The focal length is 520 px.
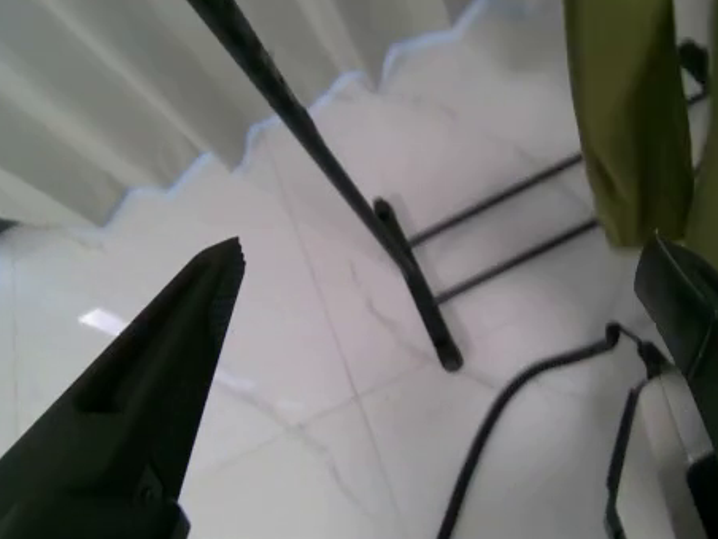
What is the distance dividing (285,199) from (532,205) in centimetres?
58.4

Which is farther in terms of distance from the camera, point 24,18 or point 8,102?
point 8,102

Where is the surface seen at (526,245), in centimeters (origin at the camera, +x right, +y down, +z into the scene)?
(33.5, -4.7, 100.1)

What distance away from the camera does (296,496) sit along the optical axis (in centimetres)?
96.5

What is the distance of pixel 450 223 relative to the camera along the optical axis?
106.8 cm

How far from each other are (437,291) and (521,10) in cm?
74.4

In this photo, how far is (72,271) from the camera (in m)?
1.405

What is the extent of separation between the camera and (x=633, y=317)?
34.48 inches

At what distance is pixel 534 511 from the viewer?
81.8 cm

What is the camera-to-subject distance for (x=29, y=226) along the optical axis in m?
1.517

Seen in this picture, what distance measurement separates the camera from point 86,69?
1.098 metres

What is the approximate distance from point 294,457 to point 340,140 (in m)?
0.738

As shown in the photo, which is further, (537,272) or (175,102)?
(175,102)

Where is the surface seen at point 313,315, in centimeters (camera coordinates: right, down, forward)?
(-9.3, 9.9, 110.9)

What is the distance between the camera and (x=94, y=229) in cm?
143.6

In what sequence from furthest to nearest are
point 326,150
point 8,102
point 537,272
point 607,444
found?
1. point 8,102
2. point 537,272
3. point 607,444
4. point 326,150

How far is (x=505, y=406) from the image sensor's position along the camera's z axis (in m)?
0.896

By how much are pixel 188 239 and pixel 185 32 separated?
474mm

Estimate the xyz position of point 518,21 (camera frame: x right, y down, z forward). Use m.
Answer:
(0.391, -0.604, 1.221)

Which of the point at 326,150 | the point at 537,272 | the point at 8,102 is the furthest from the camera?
the point at 8,102

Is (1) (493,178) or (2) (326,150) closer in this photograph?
(2) (326,150)

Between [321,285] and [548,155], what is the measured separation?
1.836 feet

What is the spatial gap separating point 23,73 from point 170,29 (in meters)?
0.296
